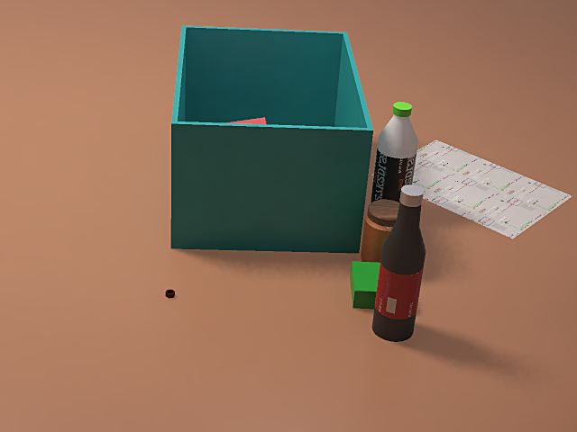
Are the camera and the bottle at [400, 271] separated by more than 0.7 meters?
yes
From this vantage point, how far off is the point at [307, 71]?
1.91 meters
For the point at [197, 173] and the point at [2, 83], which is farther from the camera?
the point at [2, 83]
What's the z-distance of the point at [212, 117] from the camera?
1.95 meters
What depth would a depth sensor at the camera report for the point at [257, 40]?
1.88 meters
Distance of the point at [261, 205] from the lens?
1.60 meters
